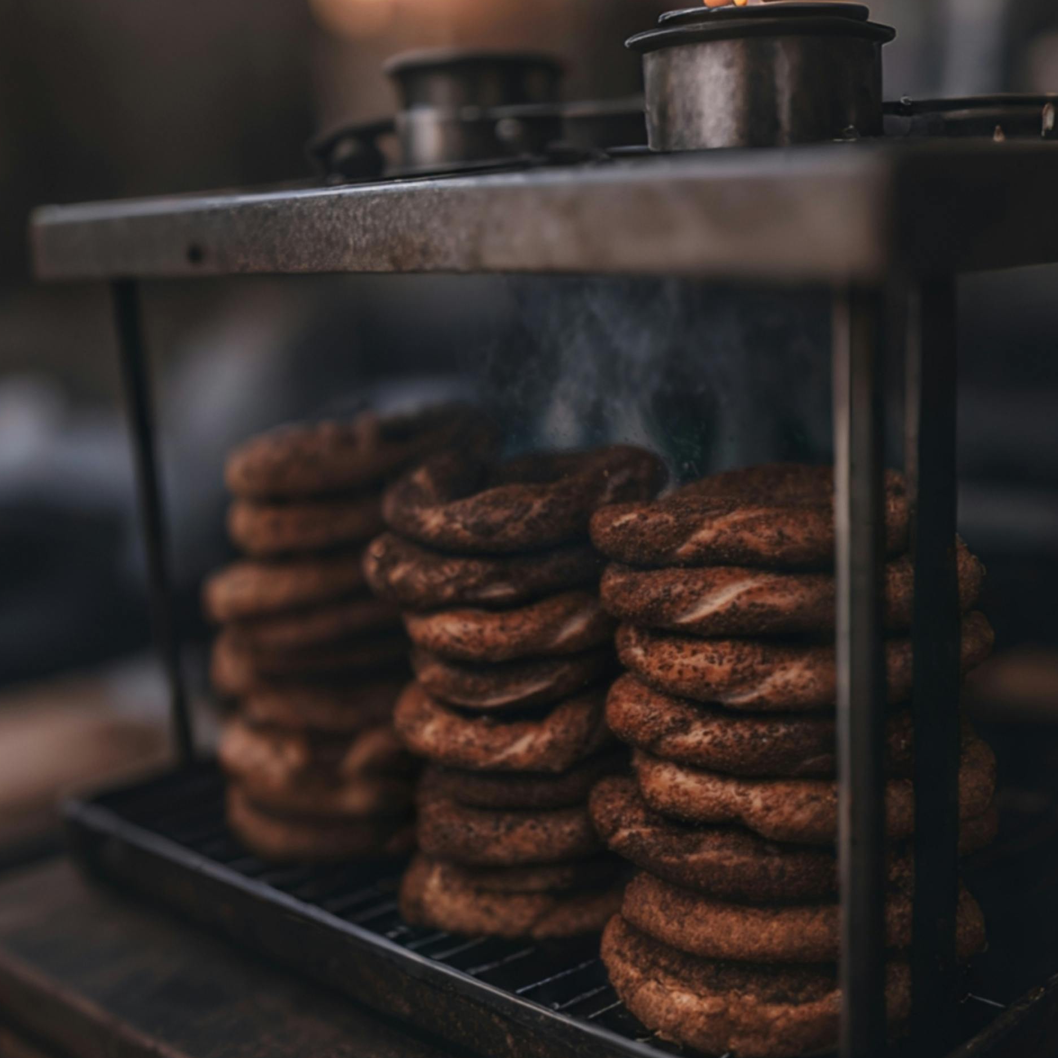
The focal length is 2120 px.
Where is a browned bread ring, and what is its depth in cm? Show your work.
Location: (769, 666)
Edges: (625, 666), (989, 653)
Size in the image = sqrt((989 - 625)**2 + (666 - 653)**2) = 364 px
Real size ~ 10.4 cm
Depth = focal length * real size / size in the image = 2120 * 10.4 / 364 = 60.6 cm
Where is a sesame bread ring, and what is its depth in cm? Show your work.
Location: (733, 851)
Edges: (599, 835), (992, 841)
Size in the image = sqrt((992 - 599)**2 + (841 - 835)**2) = 393 px
Real size ~ 11.6 cm
Depth = focal length * real size / size in the image = 2120 * 11.6 / 393 = 62.6 cm
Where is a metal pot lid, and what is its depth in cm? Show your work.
Location: (763, 24)
Edges: (625, 44), (887, 24)
Size in the image = sqrt((887 - 625)**2 + (44 - 24)**2) = 263 px
Real size ~ 7.4 cm
Depth = focal length * real size / size in the image = 2120 * 7.4 / 263 = 59.7 cm
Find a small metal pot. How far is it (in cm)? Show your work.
Location: (763, 76)
Edges: (645, 83), (881, 66)
Size in the image = sqrt((881 - 645)**2 + (83 - 66)**2) = 237 px
Real size ~ 6.7 cm
Depth = focal length * real size / size in the image = 2120 * 6.7 / 237 = 59.9 cm
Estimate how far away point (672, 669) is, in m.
0.616
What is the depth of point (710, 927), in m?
0.625
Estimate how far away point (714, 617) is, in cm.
60.3
